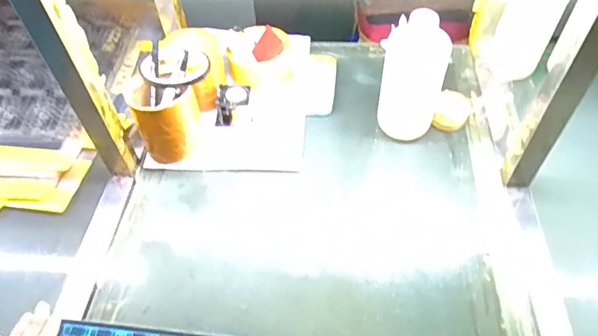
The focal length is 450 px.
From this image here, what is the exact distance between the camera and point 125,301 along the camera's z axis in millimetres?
498

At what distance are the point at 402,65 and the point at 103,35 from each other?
20.37 inches

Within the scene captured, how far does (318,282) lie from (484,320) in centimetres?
17.6

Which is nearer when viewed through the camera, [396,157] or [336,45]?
[396,157]

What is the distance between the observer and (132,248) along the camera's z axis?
0.533 m

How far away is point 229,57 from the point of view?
0.674 m

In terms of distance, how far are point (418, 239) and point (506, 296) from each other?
10.9 cm

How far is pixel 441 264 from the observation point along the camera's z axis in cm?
51.3

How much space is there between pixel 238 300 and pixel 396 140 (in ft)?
0.992

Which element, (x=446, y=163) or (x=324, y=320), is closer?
(x=324, y=320)

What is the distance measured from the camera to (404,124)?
617 mm

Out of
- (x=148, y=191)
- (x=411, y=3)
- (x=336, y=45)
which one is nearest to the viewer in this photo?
(x=148, y=191)

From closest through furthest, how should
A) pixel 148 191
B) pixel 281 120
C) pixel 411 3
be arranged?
pixel 148 191, pixel 281 120, pixel 411 3

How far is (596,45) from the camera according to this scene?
0.406 metres

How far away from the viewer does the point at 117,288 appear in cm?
50.5

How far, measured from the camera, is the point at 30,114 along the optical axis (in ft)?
2.137

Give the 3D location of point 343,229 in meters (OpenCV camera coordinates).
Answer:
(0.053, 0.073, 0.542)

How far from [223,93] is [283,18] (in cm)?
72.7

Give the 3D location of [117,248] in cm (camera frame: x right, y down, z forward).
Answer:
(-21.4, 9.5, 53.3)

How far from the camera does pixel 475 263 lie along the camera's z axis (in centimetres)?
51.9

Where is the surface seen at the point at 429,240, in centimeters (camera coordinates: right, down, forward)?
(15.4, 8.5, 53.3)

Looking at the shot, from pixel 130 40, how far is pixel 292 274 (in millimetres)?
509
